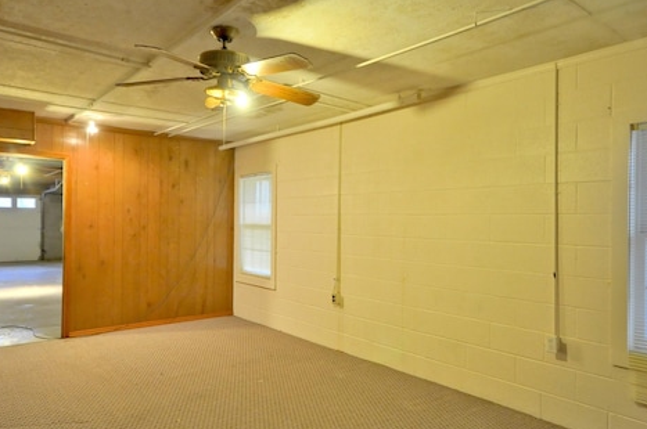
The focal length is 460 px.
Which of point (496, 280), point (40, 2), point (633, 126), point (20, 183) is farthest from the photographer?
point (20, 183)

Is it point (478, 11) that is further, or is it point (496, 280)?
point (496, 280)

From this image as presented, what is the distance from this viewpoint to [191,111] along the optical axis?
15.2 ft

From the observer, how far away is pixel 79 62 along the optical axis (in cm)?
319

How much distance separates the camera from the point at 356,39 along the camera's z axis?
9.10ft

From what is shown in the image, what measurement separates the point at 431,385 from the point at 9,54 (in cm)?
398

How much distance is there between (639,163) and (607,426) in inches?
64.1

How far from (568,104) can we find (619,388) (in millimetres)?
1820

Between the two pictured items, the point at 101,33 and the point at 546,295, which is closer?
the point at 101,33

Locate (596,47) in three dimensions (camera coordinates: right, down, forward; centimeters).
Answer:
(170, -105, 289)

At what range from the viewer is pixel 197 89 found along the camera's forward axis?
3.85 m

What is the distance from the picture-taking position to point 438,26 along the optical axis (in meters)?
2.60

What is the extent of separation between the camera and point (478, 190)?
3.59 meters

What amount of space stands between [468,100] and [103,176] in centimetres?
423

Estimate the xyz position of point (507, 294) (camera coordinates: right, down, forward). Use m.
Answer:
(1.35, 0.58, 3.38)

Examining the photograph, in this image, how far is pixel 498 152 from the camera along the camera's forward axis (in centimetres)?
347

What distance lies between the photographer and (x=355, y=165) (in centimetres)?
463

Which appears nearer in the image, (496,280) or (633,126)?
(633,126)

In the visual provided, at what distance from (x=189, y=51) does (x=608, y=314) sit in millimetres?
3129

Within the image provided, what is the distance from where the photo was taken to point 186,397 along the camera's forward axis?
11.3 feet

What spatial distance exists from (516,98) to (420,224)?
1.27 meters

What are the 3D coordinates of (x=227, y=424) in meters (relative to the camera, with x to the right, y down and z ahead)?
(-0.63, 1.38, 3.00)

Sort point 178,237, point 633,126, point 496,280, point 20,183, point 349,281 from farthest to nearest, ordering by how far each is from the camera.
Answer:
point 20,183, point 178,237, point 349,281, point 496,280, point 633,126
